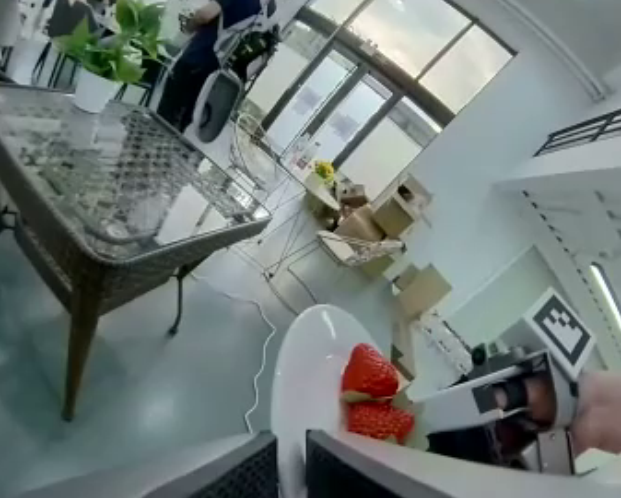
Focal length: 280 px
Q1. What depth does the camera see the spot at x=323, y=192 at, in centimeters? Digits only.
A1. 186.7

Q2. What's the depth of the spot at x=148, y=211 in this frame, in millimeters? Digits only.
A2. 464

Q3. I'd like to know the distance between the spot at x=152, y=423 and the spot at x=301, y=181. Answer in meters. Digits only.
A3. 1.537

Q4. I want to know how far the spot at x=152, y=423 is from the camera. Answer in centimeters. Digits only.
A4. 69.3

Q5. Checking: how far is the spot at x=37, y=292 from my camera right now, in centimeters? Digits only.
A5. 71.7

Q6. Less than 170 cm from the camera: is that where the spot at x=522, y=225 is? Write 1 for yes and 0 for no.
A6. 0

